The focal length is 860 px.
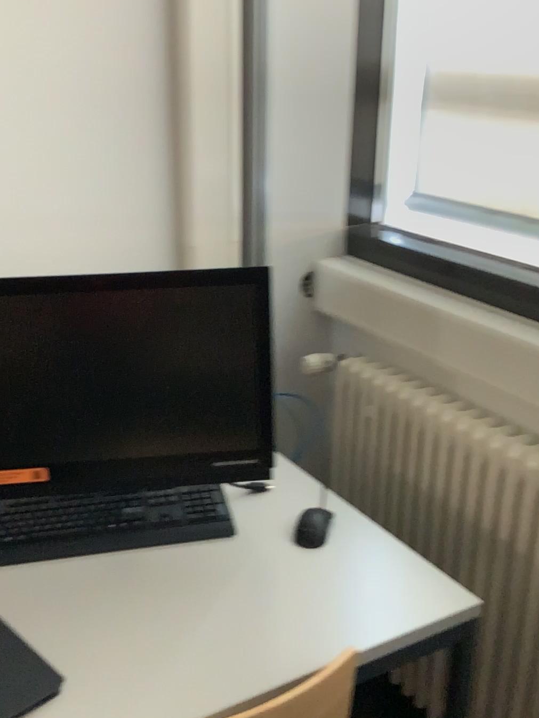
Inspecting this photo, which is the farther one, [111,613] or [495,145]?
[495,145]

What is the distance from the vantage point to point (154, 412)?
150 cm

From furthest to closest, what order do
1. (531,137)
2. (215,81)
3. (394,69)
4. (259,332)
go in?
(394,69), (531,137), (215,81), (259,332)

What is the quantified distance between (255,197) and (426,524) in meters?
0.85

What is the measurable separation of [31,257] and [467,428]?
37.8 inches

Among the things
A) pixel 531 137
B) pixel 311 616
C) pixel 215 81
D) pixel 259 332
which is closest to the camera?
pixel 311 616

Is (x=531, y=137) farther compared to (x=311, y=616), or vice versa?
(x=531, y=137)

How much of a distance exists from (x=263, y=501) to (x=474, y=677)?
23.6 inches

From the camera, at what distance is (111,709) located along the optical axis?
3.68 feet

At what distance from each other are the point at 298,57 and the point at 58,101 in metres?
0.59

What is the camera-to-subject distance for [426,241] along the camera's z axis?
79.9 inches

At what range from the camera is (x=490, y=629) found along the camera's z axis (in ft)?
5.63

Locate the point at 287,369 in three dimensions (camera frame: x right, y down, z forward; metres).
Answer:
(0.05, 0.03, 2.34)

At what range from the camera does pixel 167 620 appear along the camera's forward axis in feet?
4.29

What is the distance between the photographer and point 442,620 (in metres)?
1.34

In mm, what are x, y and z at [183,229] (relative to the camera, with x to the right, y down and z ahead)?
(-194, -290, 1918)

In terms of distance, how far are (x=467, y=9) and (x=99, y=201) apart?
105cm

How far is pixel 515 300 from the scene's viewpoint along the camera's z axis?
1.72m

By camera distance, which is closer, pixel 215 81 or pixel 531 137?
pixel 215 81

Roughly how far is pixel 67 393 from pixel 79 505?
0.69 feet

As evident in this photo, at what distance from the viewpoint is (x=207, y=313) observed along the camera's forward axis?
4.81ft

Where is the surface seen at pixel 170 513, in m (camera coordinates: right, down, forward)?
(-0.18, 0.28, 1.55)

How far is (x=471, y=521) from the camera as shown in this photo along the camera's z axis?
1.71 meters
